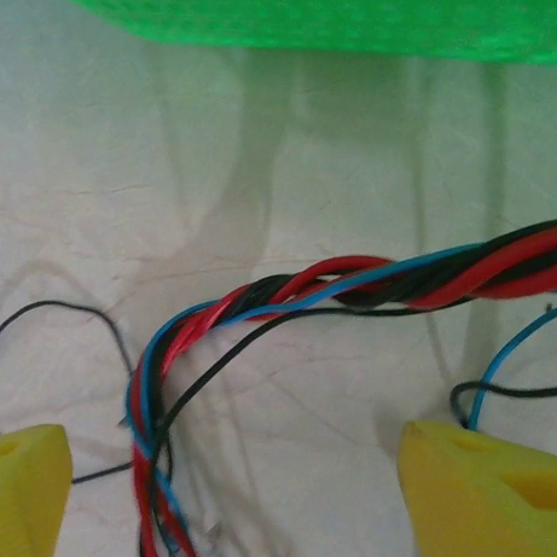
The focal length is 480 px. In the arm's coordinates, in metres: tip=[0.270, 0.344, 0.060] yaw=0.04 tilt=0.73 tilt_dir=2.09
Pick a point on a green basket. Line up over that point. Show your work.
Green basket: at (553, 19)
Where the gripper would land: (295, 417)
Offset right in the picture ≈ 0.063 m
Offset up in the picture ≈ 0.078 m
Picture right, in the arm's axes = (cos(yaw), sin(yaw)) = (cos(0.04), sin(0.04)) = (0.999, 0.040)
Picture up, in the arm's axes = (-sin(yaw), cos(yaw)) = (-0.040, 0.999)
Move = offset right · picture right + offset up · picture up = 0.063 · (0.999, 0.040) + 0.078 · (-0.040, 0.999) = (0.060, 0.080) m
Goal = tip + move = (0.270, 0.344) + (0.060, 0.080) = (0.330, 0.424) m
Distance to move = √(0.060² + 0.080²) = 0.100 m
Lined up before moving (within 0.02 m)? 0.100 ≥ 0.02, so no
